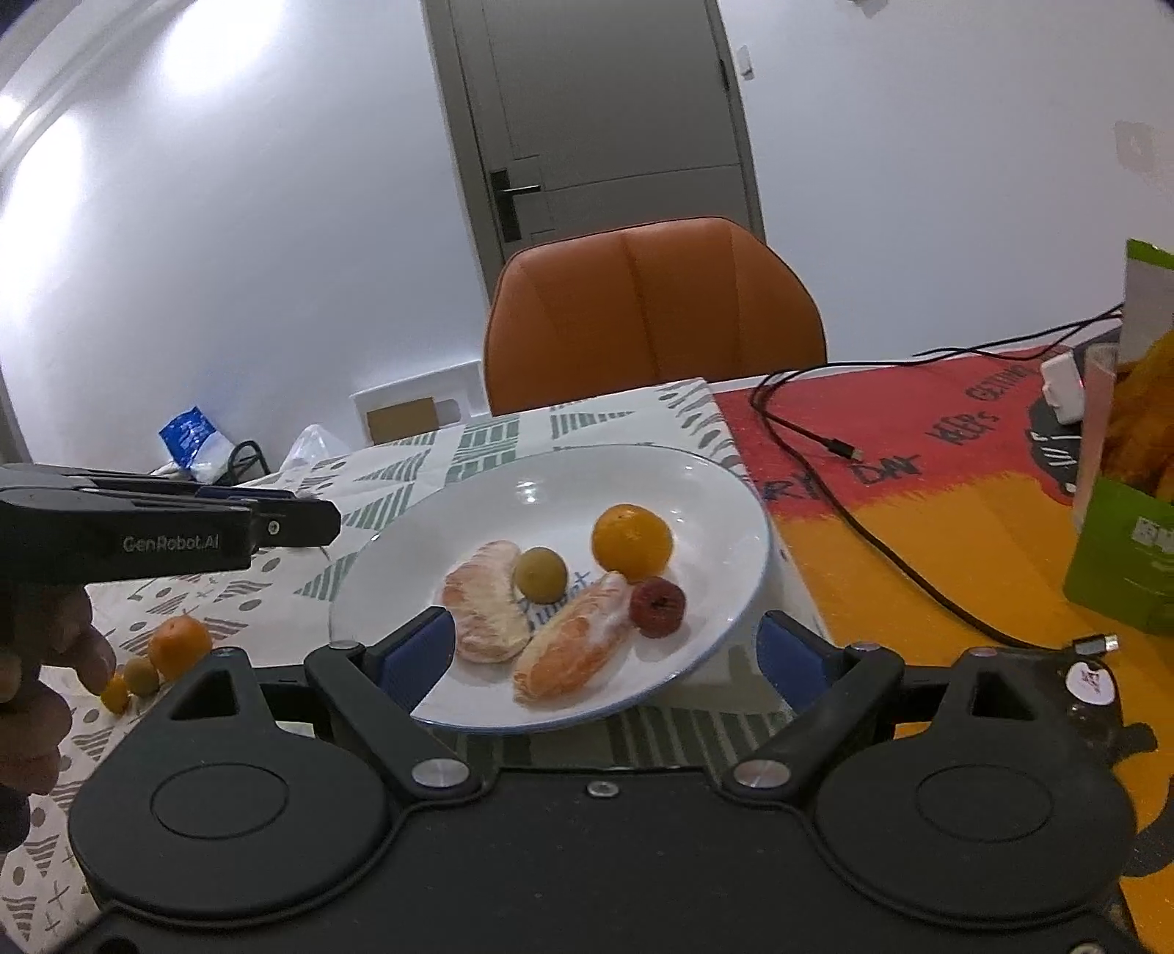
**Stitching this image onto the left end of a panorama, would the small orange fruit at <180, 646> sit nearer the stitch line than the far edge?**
No.

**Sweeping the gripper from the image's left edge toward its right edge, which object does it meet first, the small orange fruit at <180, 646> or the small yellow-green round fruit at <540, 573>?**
The small orange fruit.

